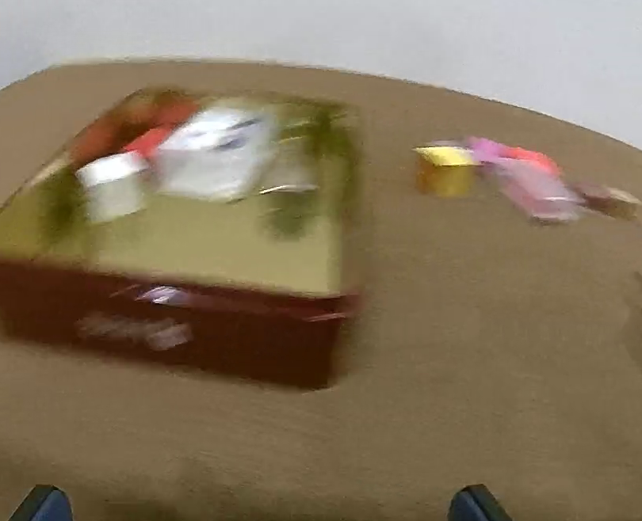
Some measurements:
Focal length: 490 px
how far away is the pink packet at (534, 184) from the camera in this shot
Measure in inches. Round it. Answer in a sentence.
In camera coordinates, the pink packet at (534, 184) has a depth of 15 inches.
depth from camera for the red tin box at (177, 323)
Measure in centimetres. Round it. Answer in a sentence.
Seen from the camera, the red tin box at (177, 323) lies at a depth of 19 centimetres.
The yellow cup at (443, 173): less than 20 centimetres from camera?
no
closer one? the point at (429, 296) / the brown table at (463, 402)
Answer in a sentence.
Comparing the point at (429, 296) and the brown table at (463, 402), the smaller distance from the camera belongs to the brown table at (463, 402).
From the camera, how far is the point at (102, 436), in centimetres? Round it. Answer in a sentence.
Looking through the camera, the point at (102, 436) is about 18 centimetres away.
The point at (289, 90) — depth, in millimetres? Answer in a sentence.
From the viewpoint of this photo, the point at (289, 90) is 508 millimetres away.
